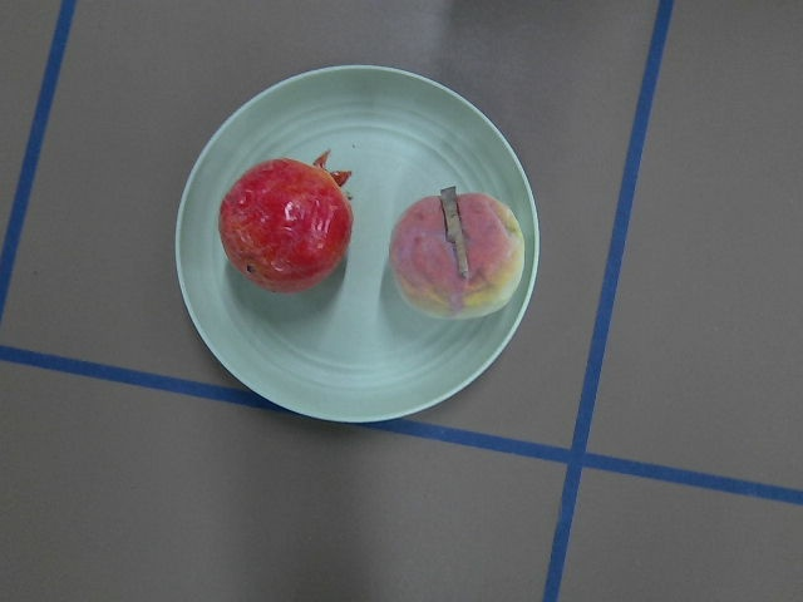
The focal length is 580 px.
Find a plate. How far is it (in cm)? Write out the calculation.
Location: (341, 351)
Edge pixels: (176, 243), (538, 243)
Span in pixels = 538 − 176 = 362 px
Real span ≈ 23.0 cm
Distance from the camera = focal length × real span / span in pixels = 580 × 23.0 / 362 = 36.9 cm
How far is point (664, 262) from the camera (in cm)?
40.0
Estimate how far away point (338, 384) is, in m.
0.380
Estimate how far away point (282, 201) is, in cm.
31.7
